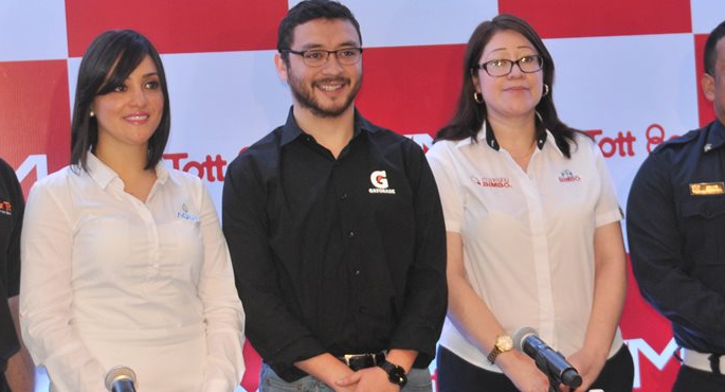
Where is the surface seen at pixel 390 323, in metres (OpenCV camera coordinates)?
(0.07, 0.32, 3.03)

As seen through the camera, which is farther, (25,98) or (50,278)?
(25,98)

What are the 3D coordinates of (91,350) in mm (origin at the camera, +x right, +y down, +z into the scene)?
(-608, 346, 2780)

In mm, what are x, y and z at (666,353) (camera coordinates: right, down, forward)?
(1027, 533, 4045)

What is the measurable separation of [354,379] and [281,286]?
1.01ft

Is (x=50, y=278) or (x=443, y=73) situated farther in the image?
(x=443, y=73)

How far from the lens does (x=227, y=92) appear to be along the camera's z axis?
3.81 metres

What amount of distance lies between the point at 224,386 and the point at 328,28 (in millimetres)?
936

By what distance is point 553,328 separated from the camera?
318cm

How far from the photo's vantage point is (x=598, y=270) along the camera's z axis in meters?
3.25

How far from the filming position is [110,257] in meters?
2.79

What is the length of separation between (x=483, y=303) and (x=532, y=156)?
449 millimetres

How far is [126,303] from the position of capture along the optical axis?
281cm

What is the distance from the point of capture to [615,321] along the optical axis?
3178mm

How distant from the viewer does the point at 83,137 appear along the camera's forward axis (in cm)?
288

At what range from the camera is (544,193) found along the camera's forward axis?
3.25 m

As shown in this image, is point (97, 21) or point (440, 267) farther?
point (97, 21)

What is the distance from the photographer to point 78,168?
289 centimetres

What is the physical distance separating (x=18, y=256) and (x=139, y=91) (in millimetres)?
519

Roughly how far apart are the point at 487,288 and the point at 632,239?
1.39 feet

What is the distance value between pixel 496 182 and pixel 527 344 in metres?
0.91
